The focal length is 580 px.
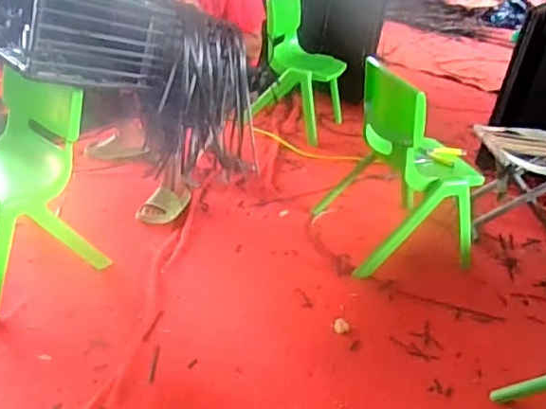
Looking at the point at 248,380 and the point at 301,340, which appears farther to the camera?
the point at 301,340

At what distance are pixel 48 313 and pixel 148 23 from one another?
70.8 centimetres

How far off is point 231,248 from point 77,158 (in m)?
0.780

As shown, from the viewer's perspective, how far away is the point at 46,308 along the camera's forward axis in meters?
1.352

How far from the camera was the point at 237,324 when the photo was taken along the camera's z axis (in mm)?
1387

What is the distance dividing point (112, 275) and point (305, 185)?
0.874 meters

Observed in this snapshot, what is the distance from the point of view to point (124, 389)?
1167 mm

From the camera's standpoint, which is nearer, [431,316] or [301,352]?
[301,352]

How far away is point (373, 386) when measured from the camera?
4.186 ft

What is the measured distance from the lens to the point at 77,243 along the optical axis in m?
1.448

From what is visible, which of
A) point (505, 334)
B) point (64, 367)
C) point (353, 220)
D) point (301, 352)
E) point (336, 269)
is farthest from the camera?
point (353, 220)

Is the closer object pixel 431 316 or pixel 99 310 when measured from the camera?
pixel 99 310

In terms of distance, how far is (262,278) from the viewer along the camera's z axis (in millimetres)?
1551

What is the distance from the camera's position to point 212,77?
135.9 cm

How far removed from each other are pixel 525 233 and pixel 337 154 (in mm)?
758

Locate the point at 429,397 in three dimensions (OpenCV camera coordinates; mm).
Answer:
(341, 420, 1272)

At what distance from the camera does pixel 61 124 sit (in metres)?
1.314

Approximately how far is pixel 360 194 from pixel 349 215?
5.56 inches

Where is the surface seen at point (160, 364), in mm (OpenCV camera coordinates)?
(-244, 346, 1241)

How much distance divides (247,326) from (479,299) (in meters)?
0.661

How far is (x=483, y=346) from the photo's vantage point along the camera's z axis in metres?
1.441

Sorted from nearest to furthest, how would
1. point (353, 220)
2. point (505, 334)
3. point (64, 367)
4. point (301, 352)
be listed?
point (64, 367) → point (301, 352) → point (505, 334) → point (353, 220)

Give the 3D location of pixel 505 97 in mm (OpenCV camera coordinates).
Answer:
(908, -417, 2300)
